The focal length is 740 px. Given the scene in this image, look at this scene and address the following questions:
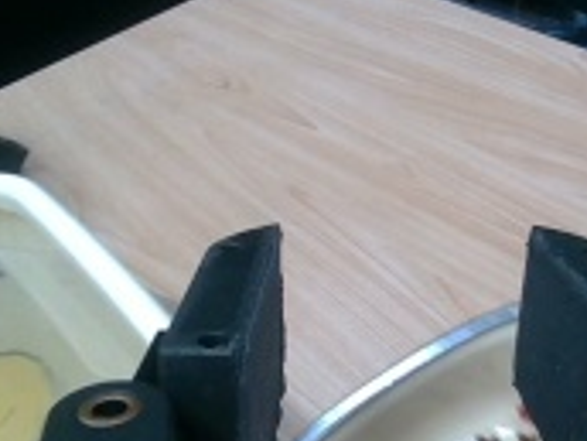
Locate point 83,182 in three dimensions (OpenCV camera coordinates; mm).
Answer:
(-136, -24, 491)

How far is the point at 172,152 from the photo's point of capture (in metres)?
0.505

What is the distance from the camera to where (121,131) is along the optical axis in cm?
53.2

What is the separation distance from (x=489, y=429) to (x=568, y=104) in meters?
0.346

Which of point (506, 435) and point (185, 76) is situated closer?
point (506, 435)

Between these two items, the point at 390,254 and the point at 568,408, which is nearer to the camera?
the point at 568,408

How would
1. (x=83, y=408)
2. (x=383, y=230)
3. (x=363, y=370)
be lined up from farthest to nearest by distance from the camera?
(x=383, y=230) → (x=363, y=370) → (x=83, y=408)

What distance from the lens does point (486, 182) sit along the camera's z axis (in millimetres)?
441

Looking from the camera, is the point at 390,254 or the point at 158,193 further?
the point at 158,193

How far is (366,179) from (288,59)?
16.4 centimetres

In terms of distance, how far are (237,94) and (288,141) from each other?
0.255 ft

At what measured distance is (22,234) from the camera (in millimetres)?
243

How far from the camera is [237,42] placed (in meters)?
0.610

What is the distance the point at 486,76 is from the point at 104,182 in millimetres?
274

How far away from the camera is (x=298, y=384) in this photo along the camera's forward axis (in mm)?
349

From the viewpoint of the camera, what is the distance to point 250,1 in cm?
66.4

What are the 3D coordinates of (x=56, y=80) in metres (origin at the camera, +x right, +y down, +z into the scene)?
(-0.186, -0.110, 0.600)

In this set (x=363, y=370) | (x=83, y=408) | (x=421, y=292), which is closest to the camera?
(x=83, y=408)

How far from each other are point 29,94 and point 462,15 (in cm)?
34.8

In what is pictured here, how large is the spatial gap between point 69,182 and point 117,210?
4.9 cm

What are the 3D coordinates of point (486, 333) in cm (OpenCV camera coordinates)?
(5.2, 3.1, 19.8)

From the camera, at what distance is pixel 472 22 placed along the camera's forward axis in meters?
0.590

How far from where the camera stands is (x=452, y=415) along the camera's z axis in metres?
0.201
